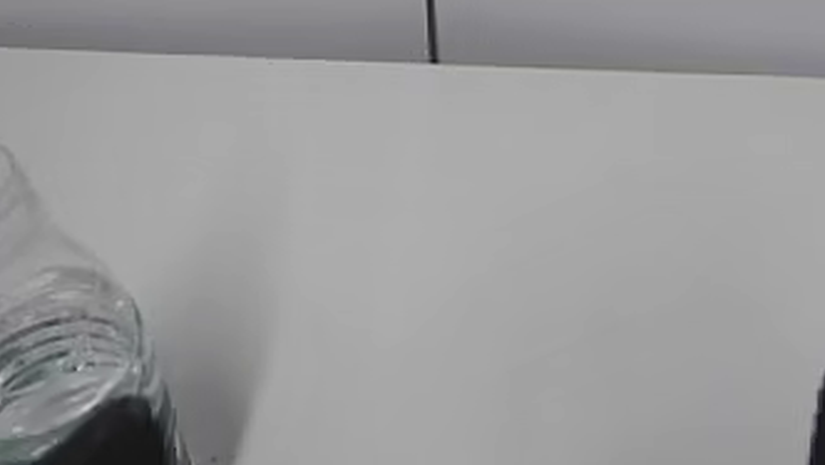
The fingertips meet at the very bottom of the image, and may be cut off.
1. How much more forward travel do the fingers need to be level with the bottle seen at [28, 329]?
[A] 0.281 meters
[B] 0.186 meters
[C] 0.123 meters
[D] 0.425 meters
B
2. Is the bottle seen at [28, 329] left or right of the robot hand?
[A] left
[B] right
A
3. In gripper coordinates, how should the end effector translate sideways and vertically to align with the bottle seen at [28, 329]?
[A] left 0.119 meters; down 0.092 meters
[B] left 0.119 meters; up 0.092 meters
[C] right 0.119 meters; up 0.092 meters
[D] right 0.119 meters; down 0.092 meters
A
